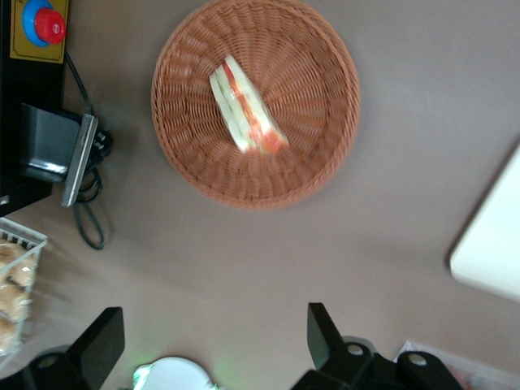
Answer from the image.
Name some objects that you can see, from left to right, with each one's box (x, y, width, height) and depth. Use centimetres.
white wire basket: [0, 218, 48, 152], 58.9 cm
black machine: [0, 0, 113, 250], 46.3 cm
clear plastic container: [0, 218, 48, 151], 59.0 cm
packaged bread: [0, 239, 26, 29], 57.2 cm
packaged bread: [9, 254, 28, 34], 58.5 cm
brown wicker basket: [152, 0, 207, 209], 45.7 cm
wrapped sandwich: [210, 56, 78, 98], 38.3 cm

